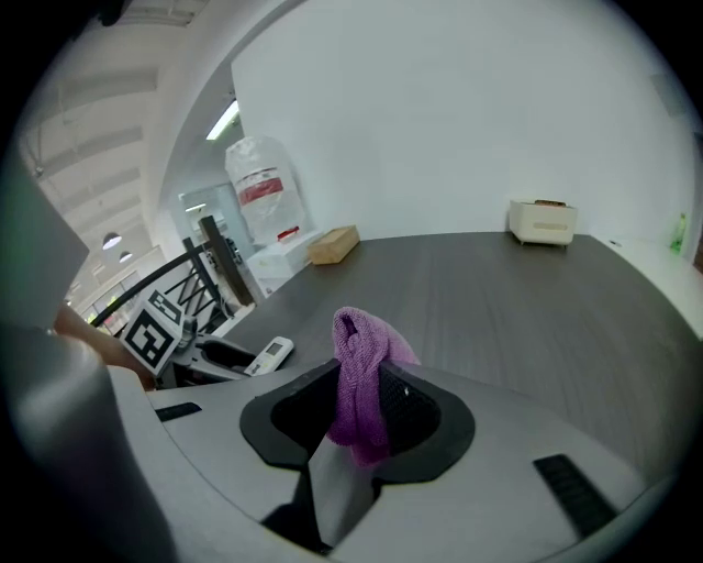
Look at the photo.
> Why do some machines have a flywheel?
A flywheel stores rotational energy and helps keep the machine's speed steady.
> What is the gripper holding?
A purple cloth
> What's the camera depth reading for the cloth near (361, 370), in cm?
9.8
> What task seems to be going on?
Wiping or tidying a table
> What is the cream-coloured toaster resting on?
The dark tabletop
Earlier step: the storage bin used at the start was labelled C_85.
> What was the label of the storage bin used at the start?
The storage bin was labelled C_85.
